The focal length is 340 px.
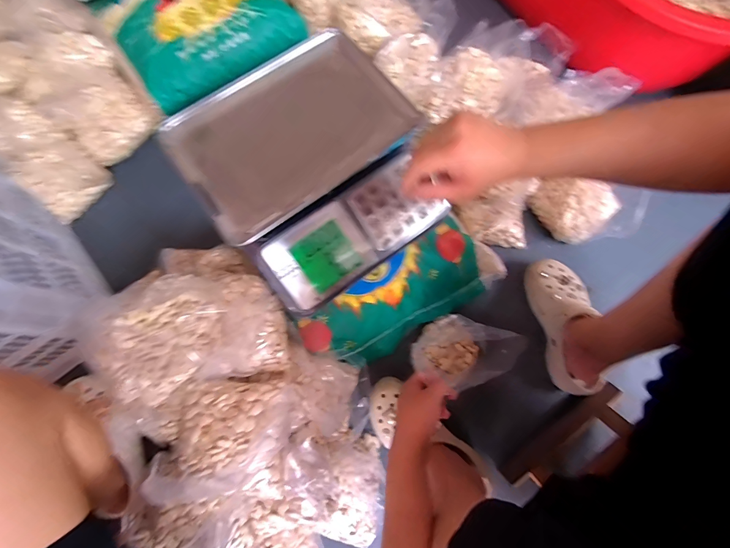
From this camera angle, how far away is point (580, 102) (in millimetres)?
710

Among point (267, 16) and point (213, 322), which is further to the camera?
point (267, 16)

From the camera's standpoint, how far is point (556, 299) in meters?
0.649

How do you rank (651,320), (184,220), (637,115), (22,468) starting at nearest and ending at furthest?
(637,115), (22,468), (651,320), (184,220)

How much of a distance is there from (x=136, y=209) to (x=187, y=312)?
0.390 m

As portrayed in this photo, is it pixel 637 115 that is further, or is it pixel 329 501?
pixel 329 501

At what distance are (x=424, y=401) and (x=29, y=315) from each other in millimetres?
597

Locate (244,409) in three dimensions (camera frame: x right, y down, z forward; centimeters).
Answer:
(-17.7, 19.8, 50.3)

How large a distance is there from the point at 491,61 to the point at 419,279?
44.6 centimetres

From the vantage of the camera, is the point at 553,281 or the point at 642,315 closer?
the point at 642,315

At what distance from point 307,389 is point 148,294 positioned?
0.978 ft

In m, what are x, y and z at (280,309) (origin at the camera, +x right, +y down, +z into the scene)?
(-0.133, 0.056, 0.536)

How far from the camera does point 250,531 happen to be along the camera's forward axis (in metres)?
0.528

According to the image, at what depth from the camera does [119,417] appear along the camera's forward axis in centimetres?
60.0

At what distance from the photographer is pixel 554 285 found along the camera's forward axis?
66.7 cm

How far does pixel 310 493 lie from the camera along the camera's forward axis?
1.606 feet

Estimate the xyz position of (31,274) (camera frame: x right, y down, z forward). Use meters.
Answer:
(-0.541, 0.001, 0.556)

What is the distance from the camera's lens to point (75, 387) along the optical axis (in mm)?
617

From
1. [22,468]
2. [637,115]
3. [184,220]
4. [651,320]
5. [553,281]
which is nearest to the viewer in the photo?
[637,115]

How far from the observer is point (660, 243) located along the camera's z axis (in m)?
0.916

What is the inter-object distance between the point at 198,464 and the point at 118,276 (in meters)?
0.441

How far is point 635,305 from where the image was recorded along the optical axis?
0.487m

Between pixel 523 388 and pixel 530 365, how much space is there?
0.053 metres
